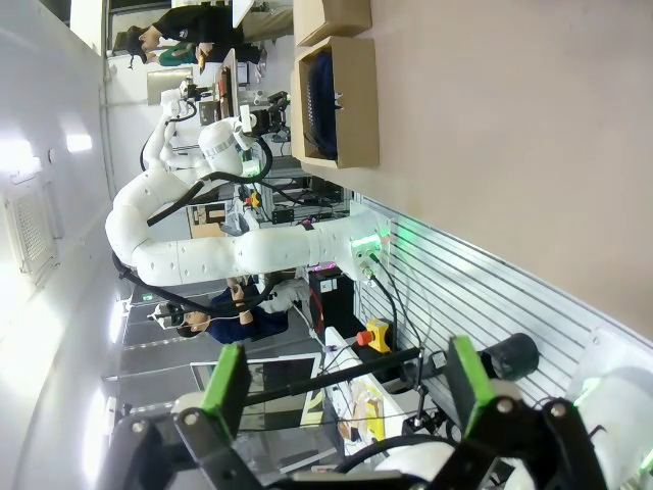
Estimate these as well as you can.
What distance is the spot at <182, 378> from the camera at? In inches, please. 130.4
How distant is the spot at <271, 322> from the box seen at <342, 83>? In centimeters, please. 246.9
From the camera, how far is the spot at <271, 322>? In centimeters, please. 286.2
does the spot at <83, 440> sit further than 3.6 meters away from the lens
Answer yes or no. No.
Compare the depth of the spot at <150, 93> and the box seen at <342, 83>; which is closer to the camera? box seen at <342, 83>
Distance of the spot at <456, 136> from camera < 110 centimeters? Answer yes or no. Yes.
